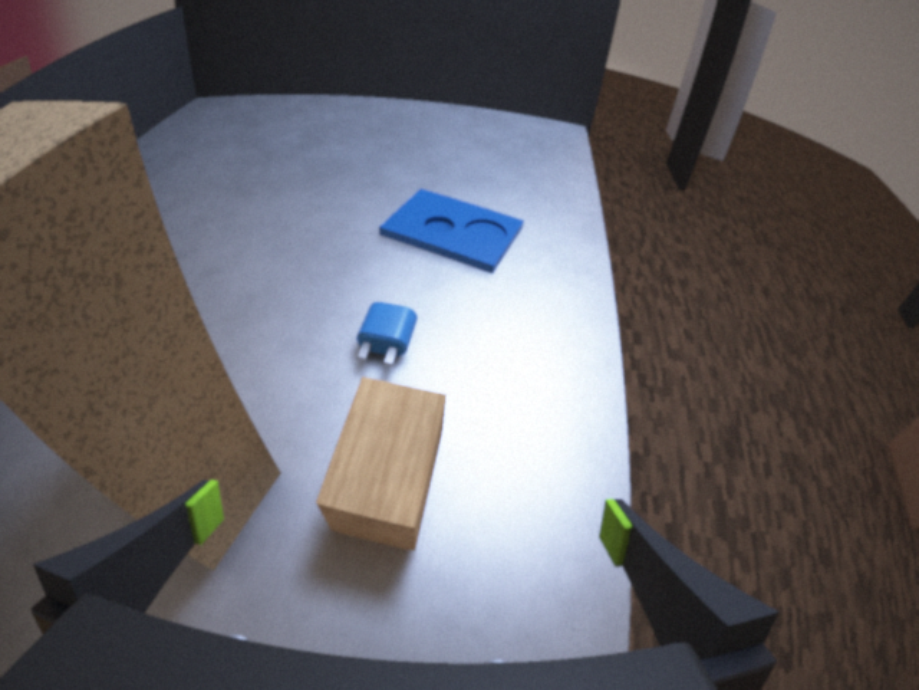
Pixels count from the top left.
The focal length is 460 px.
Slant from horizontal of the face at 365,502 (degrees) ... 0°
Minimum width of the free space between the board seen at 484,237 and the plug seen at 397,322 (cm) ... 10 centimetres
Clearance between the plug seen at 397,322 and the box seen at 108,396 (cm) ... 11 centimetres
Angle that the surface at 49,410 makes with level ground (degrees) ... 90°
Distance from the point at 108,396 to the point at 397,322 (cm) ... 25 centimetres
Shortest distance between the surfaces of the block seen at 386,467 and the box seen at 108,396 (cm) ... 5 centimetres
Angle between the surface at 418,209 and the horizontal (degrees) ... 0°
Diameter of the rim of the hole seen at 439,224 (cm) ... 3 centimetres
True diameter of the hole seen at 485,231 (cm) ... 5 centimetres
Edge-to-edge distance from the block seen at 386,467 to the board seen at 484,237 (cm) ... 19 centimetres
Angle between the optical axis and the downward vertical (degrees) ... 41°
